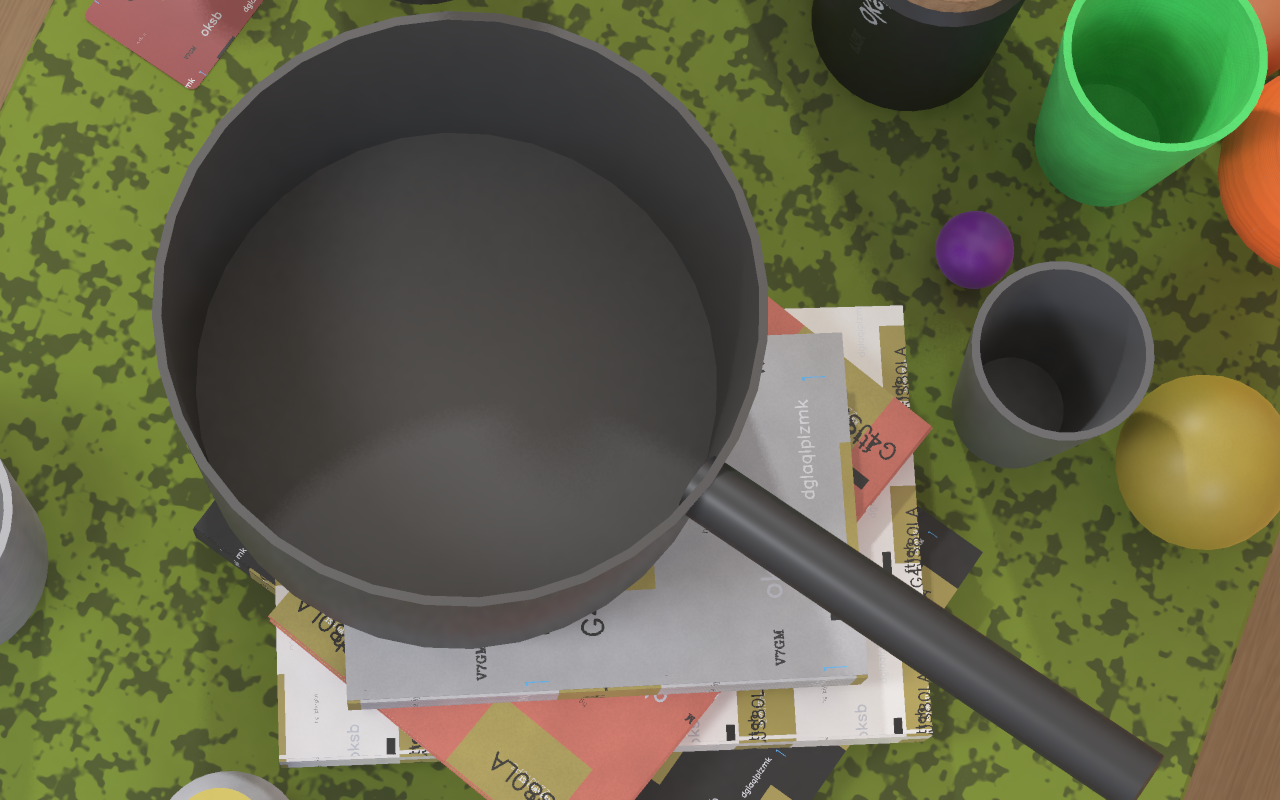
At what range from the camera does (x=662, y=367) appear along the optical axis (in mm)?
1073

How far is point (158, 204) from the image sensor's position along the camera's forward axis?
1.151 meters

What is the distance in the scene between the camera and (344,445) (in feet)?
3.471

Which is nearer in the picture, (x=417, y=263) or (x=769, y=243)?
(x=417, y=263)

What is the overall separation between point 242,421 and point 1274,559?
0.945 m

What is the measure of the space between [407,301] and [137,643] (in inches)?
6.69

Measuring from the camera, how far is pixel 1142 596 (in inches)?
45.08

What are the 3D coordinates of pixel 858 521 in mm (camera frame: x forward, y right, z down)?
(1102, 82, 45)

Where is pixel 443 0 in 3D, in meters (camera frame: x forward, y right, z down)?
(1.176, -0.078, -0.159)

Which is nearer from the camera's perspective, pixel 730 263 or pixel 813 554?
pixel 813 554

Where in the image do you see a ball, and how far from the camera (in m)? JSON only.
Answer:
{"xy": [974, 249], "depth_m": 1.140}

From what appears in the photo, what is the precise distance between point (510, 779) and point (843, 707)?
4.97 inches

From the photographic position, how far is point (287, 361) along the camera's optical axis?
1.063 m

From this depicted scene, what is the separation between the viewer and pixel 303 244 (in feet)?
3.523

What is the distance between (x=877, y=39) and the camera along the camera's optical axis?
3.657 ft

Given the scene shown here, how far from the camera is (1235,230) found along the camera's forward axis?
3.791 feet

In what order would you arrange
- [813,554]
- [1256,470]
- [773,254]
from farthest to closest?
[773,254], [1256,470], [813,554]

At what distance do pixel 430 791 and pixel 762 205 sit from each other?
26.5cm
